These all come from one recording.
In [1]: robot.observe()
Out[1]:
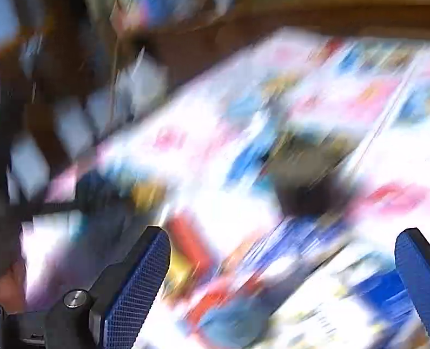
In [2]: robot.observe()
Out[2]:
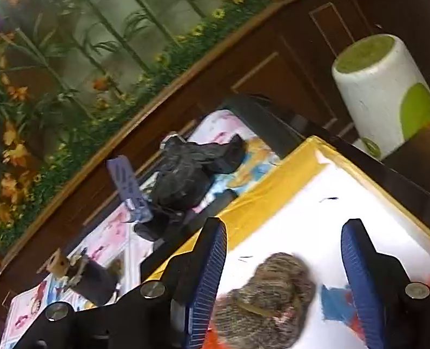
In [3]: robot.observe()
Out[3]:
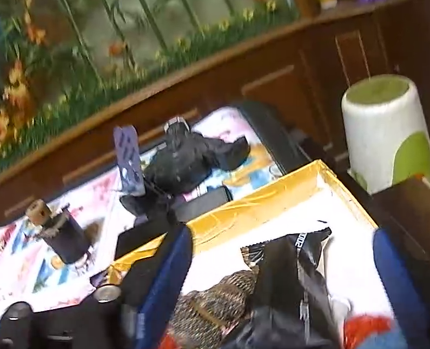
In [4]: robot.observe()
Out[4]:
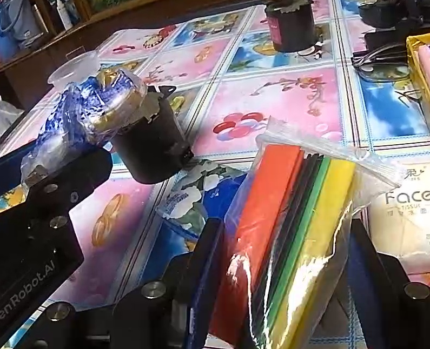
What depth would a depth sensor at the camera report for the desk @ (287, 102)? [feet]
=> About 1 ft from the camera.
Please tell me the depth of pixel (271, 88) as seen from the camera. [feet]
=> Looks like 1 ft.
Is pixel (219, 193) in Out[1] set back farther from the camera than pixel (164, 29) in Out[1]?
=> no
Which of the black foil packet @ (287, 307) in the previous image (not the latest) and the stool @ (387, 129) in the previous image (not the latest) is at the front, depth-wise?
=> It looks like the black foil packet is nearer.
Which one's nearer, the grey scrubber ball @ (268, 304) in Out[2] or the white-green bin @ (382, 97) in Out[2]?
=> Looks like the grey scrubber ball.
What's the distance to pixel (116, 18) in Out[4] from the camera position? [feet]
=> Roughly 4 ft.
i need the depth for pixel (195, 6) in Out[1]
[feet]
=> 5 ft.
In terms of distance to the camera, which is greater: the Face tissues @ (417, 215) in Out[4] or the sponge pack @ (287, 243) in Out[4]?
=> the Face tissues
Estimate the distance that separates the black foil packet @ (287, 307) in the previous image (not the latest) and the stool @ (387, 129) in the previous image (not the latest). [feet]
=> Around 3 ft, point to point.
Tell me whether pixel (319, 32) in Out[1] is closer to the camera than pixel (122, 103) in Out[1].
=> yes
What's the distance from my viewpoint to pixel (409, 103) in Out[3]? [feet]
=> Close to 3 ft.
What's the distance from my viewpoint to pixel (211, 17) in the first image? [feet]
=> Roughly 5 ft.
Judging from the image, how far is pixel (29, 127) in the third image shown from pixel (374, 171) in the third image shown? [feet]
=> roughly 5 ft
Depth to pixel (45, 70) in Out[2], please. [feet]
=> Roughly 4 ft from the viewpoint.
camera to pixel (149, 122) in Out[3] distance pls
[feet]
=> Pixel (149, 122) in Out[3] sits about 4 ft away.
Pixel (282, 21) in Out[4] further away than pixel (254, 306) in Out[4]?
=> yes
